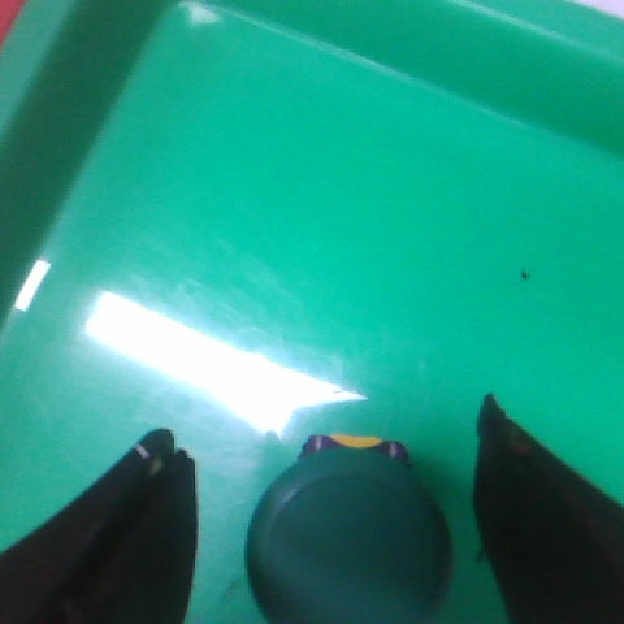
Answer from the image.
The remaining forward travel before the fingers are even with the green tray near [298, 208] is 10.9cm.
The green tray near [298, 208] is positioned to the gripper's left.
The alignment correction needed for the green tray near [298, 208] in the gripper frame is 1.0cm left and 2.4cm up.
